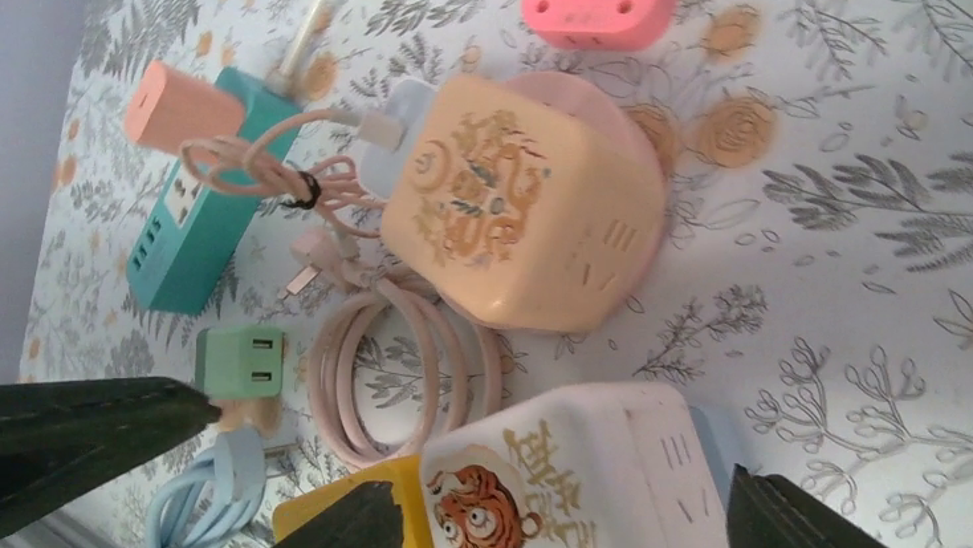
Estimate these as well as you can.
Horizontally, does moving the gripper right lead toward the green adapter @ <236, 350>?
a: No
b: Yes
a: No
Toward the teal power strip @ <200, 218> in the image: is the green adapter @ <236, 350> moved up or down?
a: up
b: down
a: up
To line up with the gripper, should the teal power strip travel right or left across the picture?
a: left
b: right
b: right
